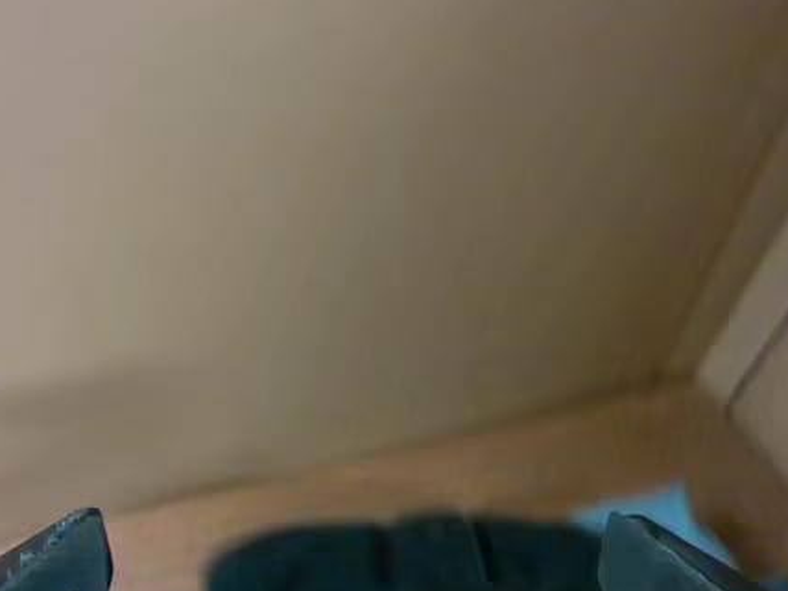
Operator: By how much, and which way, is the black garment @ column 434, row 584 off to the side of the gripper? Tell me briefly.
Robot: 34 millimeters right, more or less.
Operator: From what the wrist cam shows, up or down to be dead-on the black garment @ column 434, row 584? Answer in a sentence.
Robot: That's a move down.
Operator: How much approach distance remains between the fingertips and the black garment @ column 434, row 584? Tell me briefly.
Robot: Roughly 159 millimeters ahead of the tips.
